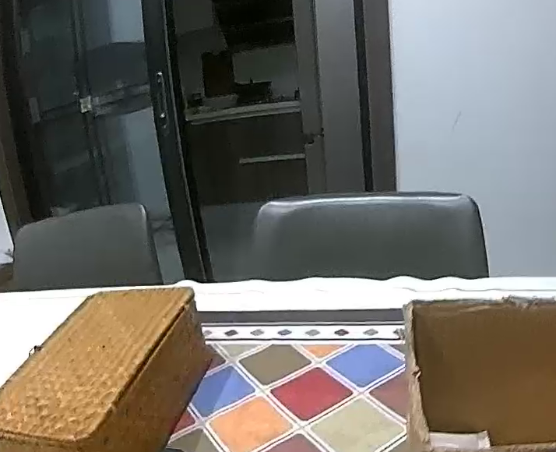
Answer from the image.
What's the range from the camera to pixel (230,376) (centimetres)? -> 52.4 centimetres
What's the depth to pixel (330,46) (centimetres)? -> 148.1 centimetres
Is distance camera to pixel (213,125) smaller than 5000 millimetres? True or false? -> true
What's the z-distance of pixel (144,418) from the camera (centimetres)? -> 40.0 centimetres
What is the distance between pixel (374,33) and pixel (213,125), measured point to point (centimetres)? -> 239.2 centimetres
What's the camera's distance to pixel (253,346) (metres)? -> 0.576 metres
